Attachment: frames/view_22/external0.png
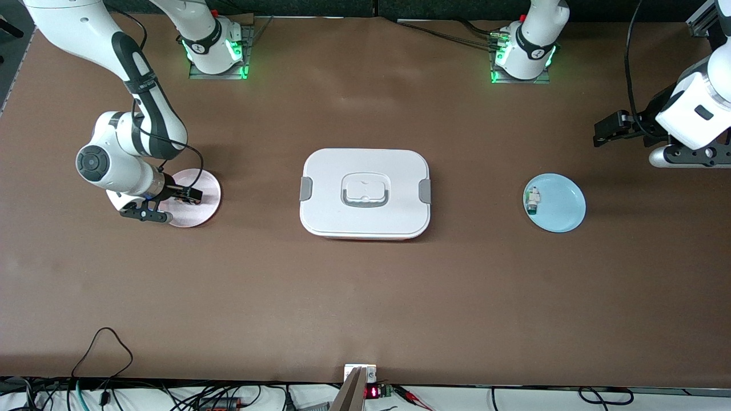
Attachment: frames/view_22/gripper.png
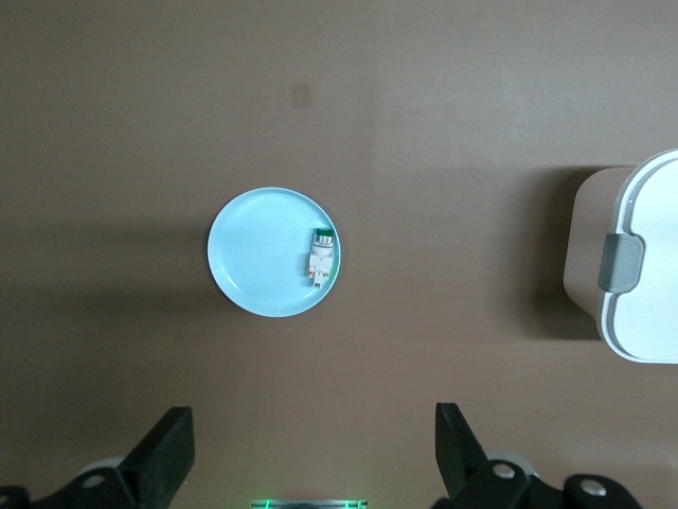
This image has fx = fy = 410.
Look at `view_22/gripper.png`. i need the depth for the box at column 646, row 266 Close to 43.9 centimetres.
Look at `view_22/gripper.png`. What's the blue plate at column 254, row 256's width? Best guess: 18.7 centimetres.
